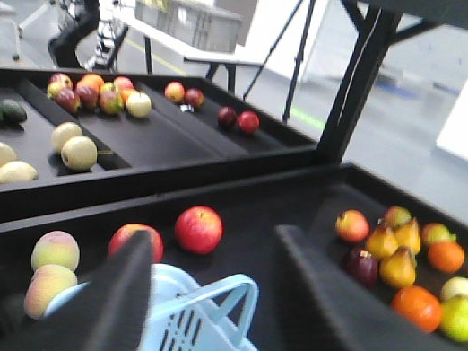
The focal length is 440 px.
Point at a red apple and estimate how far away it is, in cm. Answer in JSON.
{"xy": [352, 227], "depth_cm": 106.5}
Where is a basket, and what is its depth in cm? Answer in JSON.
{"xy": [191, 342], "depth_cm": 59.1}
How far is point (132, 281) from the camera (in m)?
0.09
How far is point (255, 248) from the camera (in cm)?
98.0
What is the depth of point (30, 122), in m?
1.28
